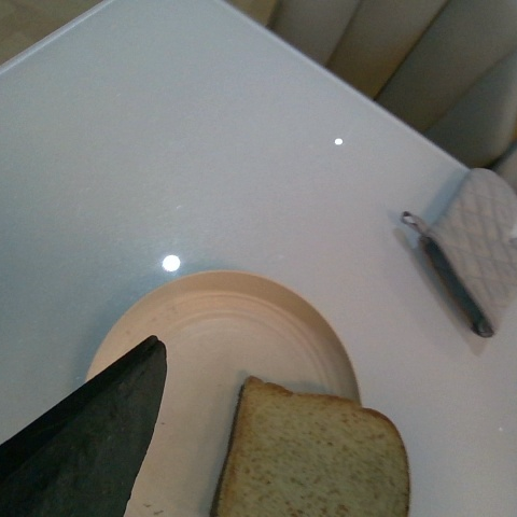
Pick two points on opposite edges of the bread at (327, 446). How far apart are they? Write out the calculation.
Real size ≈ 13.2 cm
Edges: (231, 446), (403, 446)
Apparent size = 403 − 231 = 172 px
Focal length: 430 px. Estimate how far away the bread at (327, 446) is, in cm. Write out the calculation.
Distance = focal length × real size ÷ apparent size = 430 × 13.2 ÷ 172 = 33.0 cm
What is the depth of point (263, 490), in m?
0.290
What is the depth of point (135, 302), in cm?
35.4
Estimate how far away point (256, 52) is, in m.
0.591
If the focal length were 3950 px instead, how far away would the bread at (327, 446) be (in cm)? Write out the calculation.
Distance = focal length × real size ÷ apparent size = 3950 × 13.2 ÷ 172 = 303.1 cm
